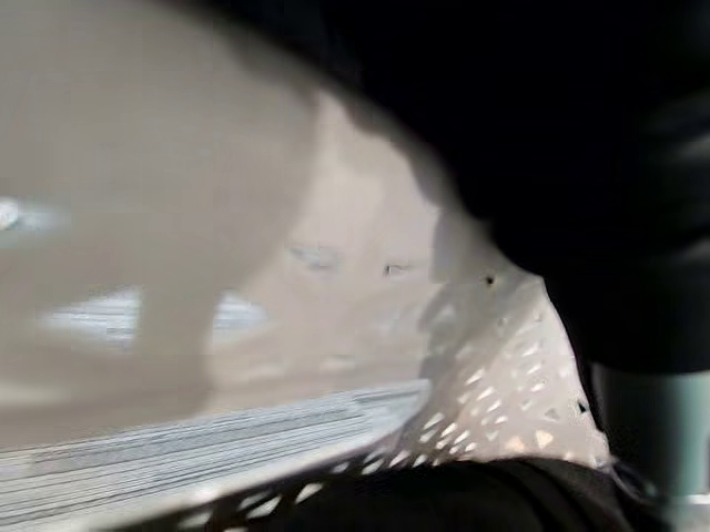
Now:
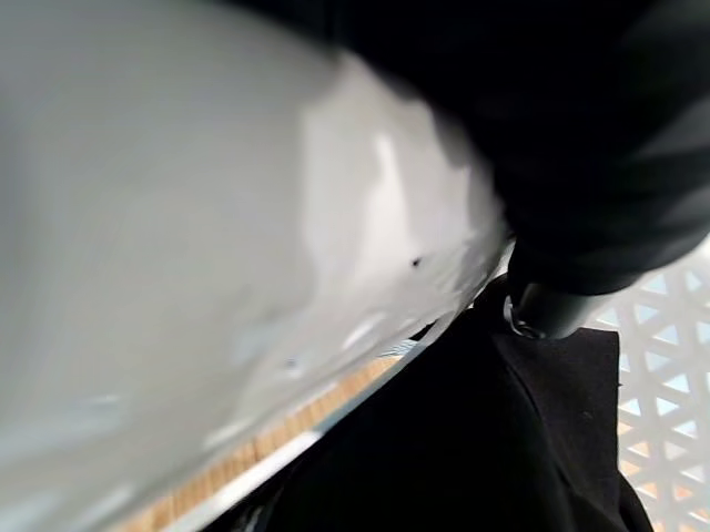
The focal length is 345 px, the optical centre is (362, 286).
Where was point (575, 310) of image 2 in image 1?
on the gripper
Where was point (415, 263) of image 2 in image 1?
moved
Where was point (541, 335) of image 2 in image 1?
on the gripper
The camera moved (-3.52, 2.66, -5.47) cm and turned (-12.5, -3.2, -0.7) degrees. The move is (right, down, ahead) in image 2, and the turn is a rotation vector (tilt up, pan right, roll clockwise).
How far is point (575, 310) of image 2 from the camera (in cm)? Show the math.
In image 1: it moves with the camera, so can't triangulate
Estimated depth ≈ 8.3 cm
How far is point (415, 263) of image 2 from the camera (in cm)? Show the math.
In image 1: it moved, so can't triangulate
Estimated depth ≈ 7.0 cm
